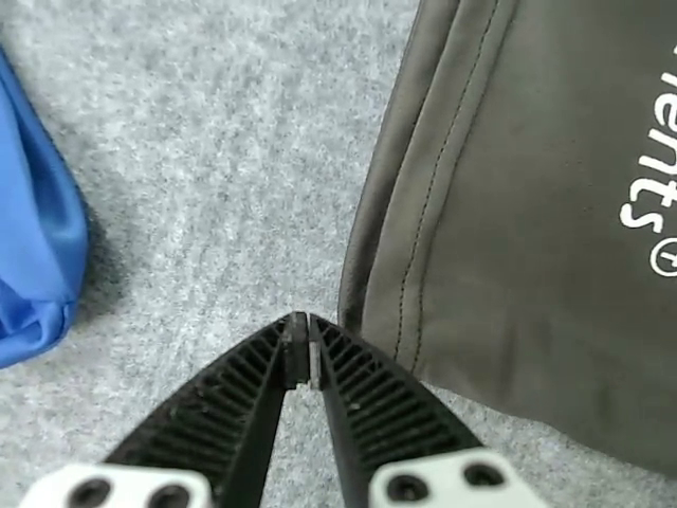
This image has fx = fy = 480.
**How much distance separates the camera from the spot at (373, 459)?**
8.1 centimetres

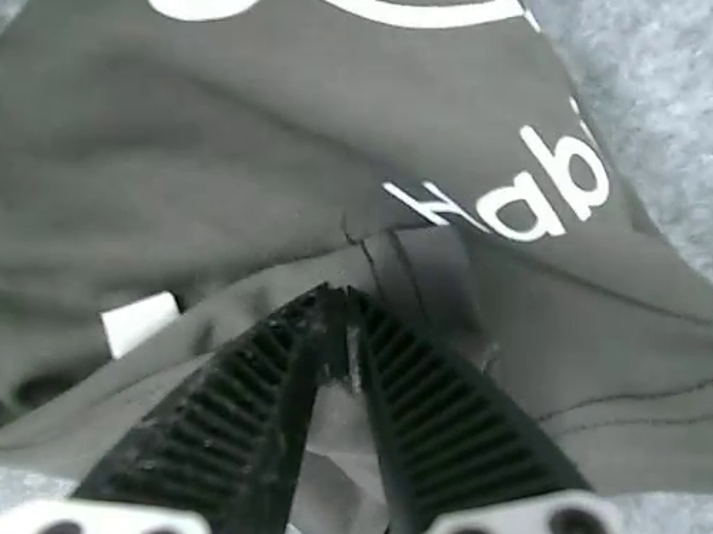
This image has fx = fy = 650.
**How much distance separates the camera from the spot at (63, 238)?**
14.1 centimetres

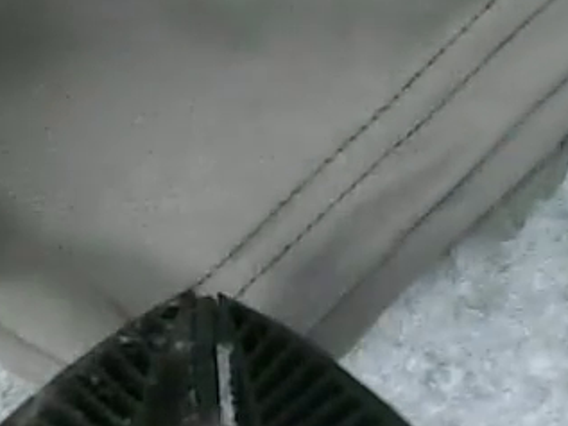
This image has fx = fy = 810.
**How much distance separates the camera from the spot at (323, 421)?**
10.4 centimetres

